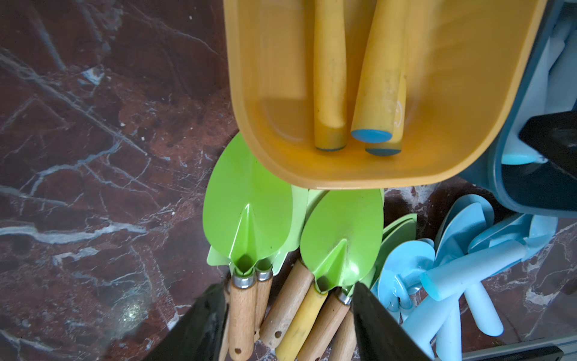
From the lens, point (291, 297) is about 19.2 centimeters away.
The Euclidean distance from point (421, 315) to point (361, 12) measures 27.4 centimeters.
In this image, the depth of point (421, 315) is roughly 21.4 centimeters.
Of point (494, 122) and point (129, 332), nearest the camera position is point (494, 122).
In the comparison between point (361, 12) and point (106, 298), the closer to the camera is point (361, 12).
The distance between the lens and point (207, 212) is 15.8 centimeters.
